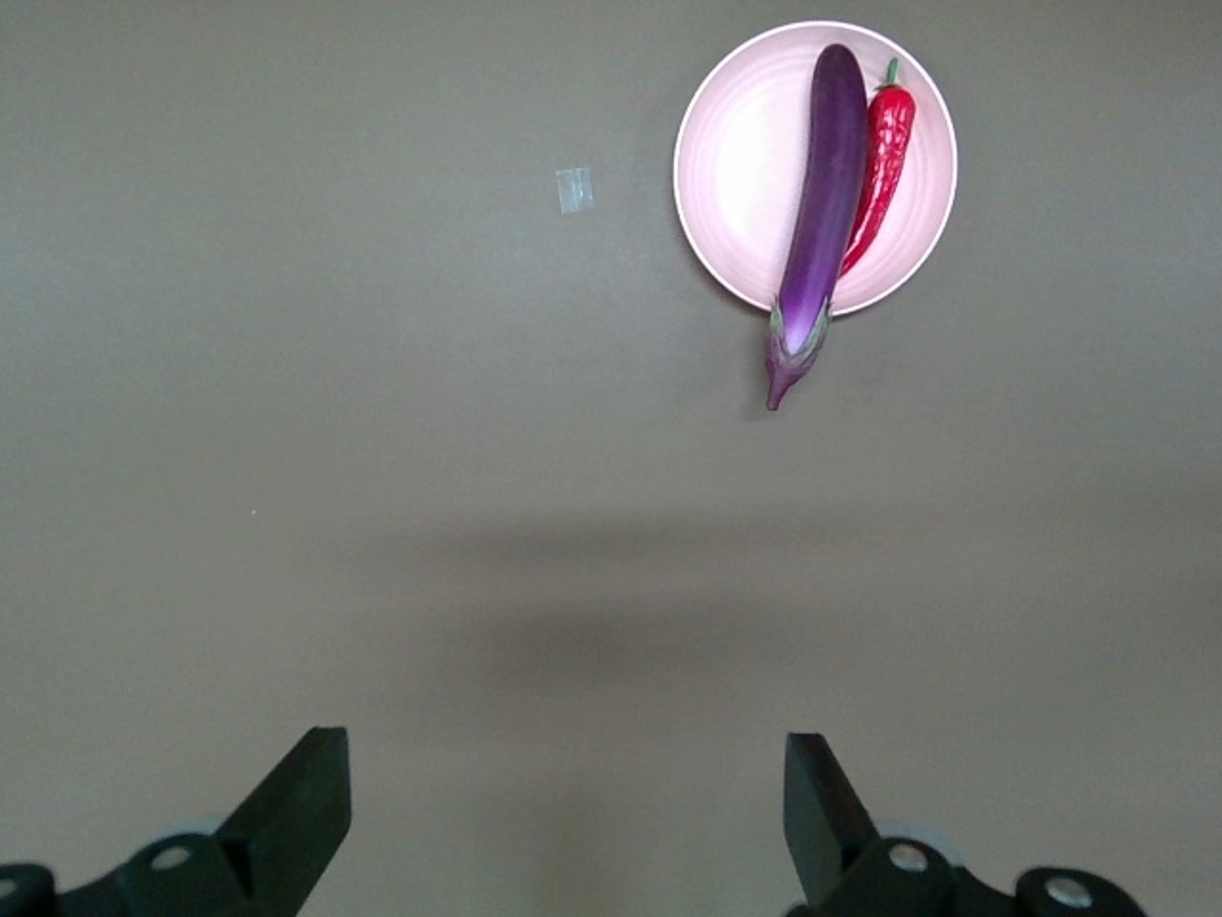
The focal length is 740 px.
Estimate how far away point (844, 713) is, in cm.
59.5
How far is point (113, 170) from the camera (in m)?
0.537
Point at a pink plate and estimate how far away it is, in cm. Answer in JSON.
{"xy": [736, 172], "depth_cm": 52.9}
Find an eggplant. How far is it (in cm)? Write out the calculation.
Position in the image: (821, 184)
Opposite edges: (793, 384), (851, 53)
Size in pixels = √((851 − 793)² + (384 − 53)²) = 336 px
Physical size ≈ 22.6 cm
Distance = focal length × physical size ÷ size in pixels = 740 × 22.6 ÷ 336 = 49.8 cm
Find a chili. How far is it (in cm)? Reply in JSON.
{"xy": [883, 165], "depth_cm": 50.2}
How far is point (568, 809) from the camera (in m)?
0.610
